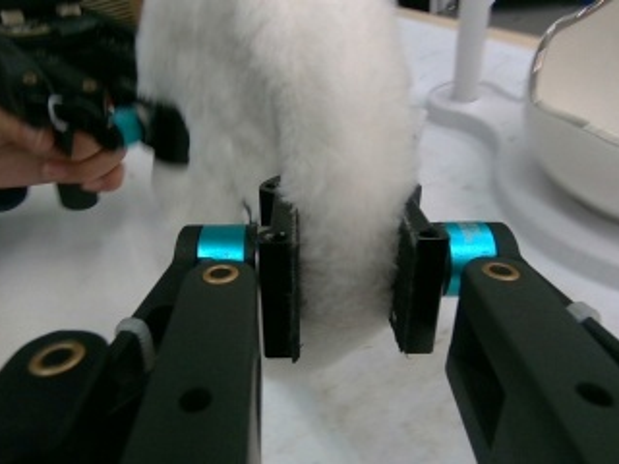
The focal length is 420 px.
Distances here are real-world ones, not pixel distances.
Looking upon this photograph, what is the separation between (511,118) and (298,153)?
0.255 m

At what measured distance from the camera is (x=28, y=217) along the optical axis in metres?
0.329

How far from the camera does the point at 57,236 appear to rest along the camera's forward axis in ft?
0.998

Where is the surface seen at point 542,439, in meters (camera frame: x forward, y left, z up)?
(0.050, -0.028, -0.025)

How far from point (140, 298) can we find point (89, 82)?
121 millimetres

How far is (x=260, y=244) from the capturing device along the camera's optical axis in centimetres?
8.4

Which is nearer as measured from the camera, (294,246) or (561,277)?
(294,246)

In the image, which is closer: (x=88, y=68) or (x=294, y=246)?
(x=294, y=246)

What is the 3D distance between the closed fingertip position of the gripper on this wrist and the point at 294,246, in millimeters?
27

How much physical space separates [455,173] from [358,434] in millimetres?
186

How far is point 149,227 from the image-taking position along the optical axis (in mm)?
294

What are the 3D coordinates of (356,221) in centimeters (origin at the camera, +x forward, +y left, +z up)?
(10.0, -1.1, 0.3)

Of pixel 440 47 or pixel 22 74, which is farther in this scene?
pixel 440 47

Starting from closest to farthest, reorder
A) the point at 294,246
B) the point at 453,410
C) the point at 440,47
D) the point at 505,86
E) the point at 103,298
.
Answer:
1. the point at 294,246
2. the point at 453,410
3. the point at 103,298
4. the point at 505,86
5. the point at 440,47

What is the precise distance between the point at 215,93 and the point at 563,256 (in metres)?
0.185

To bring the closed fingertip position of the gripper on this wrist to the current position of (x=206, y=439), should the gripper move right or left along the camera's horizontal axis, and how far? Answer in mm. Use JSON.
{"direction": "left", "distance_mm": 17}

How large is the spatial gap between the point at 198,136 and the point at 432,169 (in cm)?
18.7

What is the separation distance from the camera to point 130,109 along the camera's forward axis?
189 mm

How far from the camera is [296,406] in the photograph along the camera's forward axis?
0.180 metres

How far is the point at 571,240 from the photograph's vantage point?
21.0 centimetres

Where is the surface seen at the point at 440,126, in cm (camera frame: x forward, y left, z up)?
(33.3, -10.3, 8.3)

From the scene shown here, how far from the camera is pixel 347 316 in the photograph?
10.4 cm

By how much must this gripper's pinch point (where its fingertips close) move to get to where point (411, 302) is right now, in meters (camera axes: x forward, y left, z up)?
(-0.022, -0.015, -0.009)

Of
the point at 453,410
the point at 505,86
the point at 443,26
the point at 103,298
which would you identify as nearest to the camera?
the point at 453,410

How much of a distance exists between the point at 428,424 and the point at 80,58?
237 mm

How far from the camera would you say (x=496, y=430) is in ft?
0.219

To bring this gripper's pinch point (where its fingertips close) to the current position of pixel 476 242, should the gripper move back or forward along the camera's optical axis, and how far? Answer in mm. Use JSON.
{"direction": "back", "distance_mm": 24}
